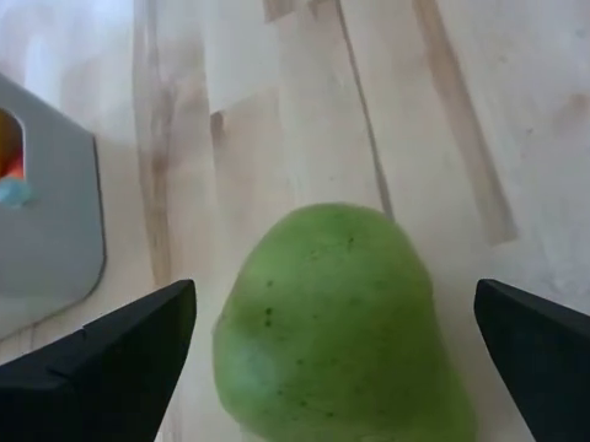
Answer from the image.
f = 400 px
1. How far is the pear at (334, 321) from where the picture was taken? Report lengths in mm. No need to be exact. Tell me briefly.
The depth of the pear at (334, 321) is 104 millimetres.
2. Need the closer of the spot at pixel (461, 316) and the spot at pixel (100, 258) to the camera. Answer in a sentence.
Comparing the spot at pixel (461, 316) with the spot at pixel (100, 258), the nearer to the camera is the spot at pixel (461, 316).
3. The spot at pixel (347, 424) or the spot at pixel (41, 302): which one is farther away from the camera? Answer in a sentence.
Of the pair the spot at pixel (347, 424) and the spot at pixel (41, 302), the one farther out is the spot at pixel (41, 302).
